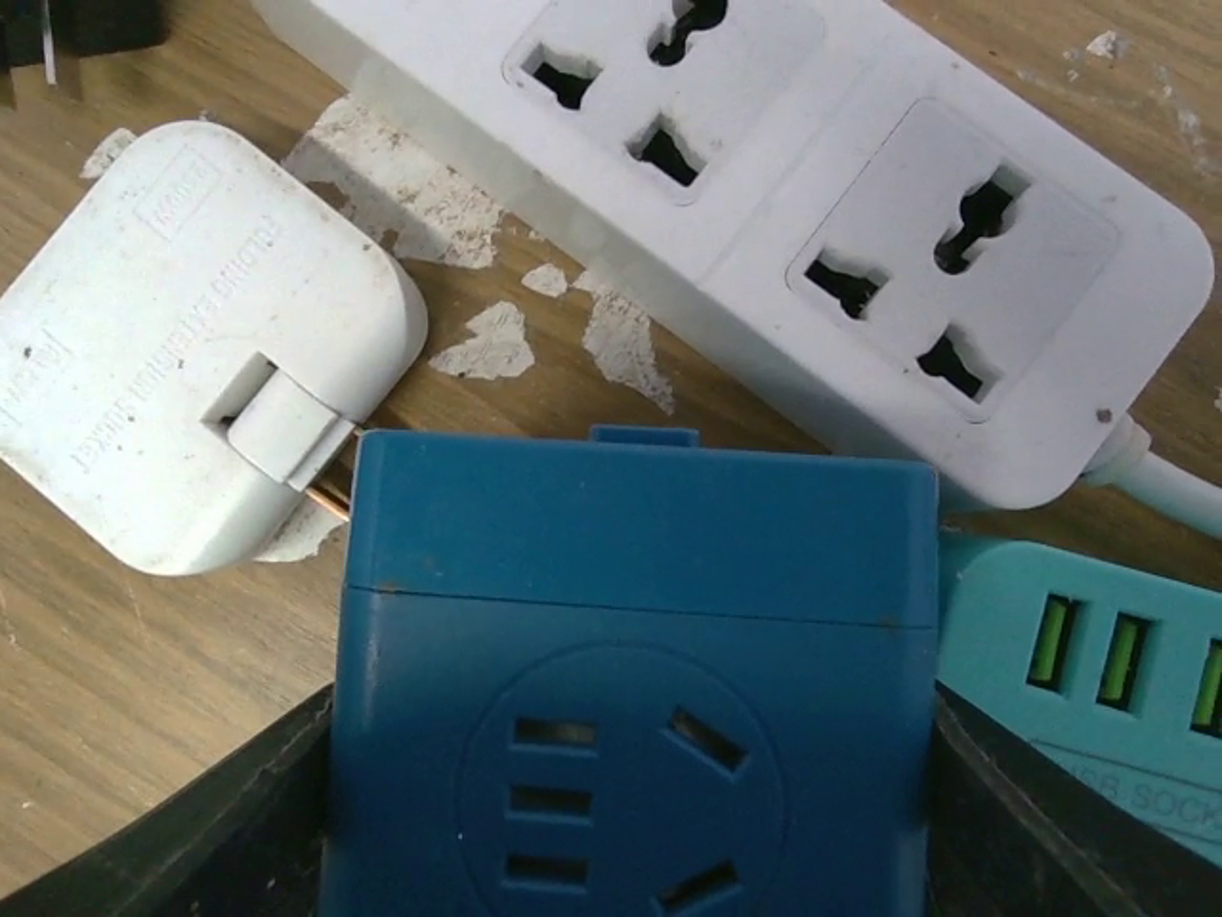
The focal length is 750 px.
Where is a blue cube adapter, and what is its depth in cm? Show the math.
Position in the image: (634, 679)
Edges: (338, 672), (932, 672)
Span in pixels = 932 - 338 = 594 px
True span: about 5.8 cm
Distance = focal length * true span / span in pixels = 750 * 5.8 / 594 = 7.3 cm
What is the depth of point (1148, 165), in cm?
13.1
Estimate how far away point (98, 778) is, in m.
0.130
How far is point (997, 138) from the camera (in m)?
0.102
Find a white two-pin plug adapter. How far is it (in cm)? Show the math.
Position in the image: (205, 329)
Edges: (61, 509), (315, 198)
Span in pixels = sqrt((315 - 61)^2 + (509 - 198)^2) = 402 px
True span: about 6.3 cm
Distance = focal length * true span / span in pixels = 750 * 6.3 / 402 = 11.8 cm
